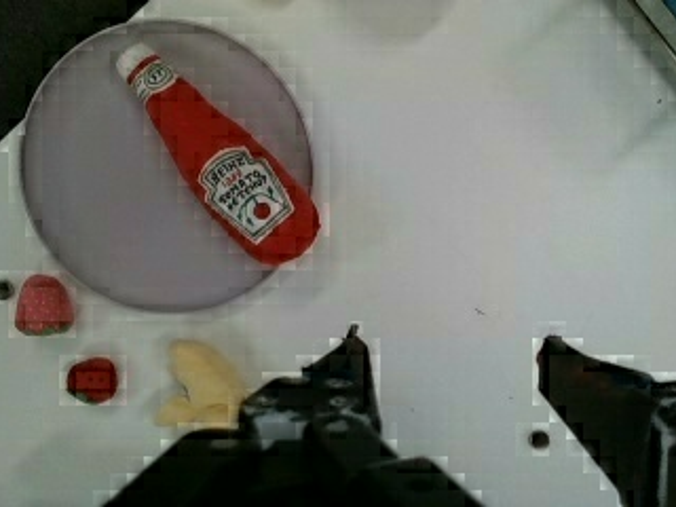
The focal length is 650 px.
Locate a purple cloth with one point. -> No purple cloth in this image
Find the ketchup and give the pixel. -> 220,176
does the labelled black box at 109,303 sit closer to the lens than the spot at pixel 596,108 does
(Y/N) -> No labelled black box in this image
Any plate in view? (Y/N) -> Y
